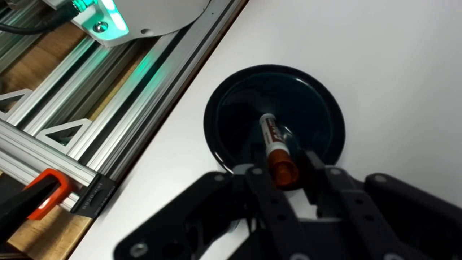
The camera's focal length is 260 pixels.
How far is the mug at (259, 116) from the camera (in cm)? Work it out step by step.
Physical size ~ 10.3 cm
Endpoints: (203, 120), (341, 111)
Size in the image = sqrt((341 - 203)**2 + (120 - 111)**2) = 138 px
Depth = focal length * physical size / size in the image = 260 * 10.3 / 138 = 19.4 cm
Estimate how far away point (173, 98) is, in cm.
29.5
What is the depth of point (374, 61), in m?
0.328
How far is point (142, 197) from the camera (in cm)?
26.3
